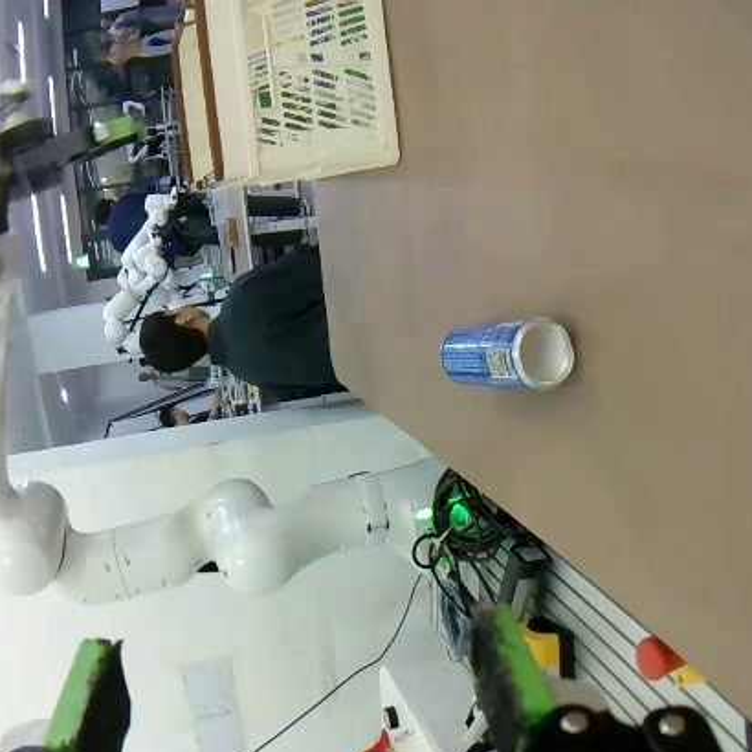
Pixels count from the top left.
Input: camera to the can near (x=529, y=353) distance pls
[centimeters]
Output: 46.4cm
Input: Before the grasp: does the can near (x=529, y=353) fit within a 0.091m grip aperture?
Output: yes
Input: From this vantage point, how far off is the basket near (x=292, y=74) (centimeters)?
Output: 61.6cm
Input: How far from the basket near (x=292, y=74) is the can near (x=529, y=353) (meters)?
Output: 0.399m
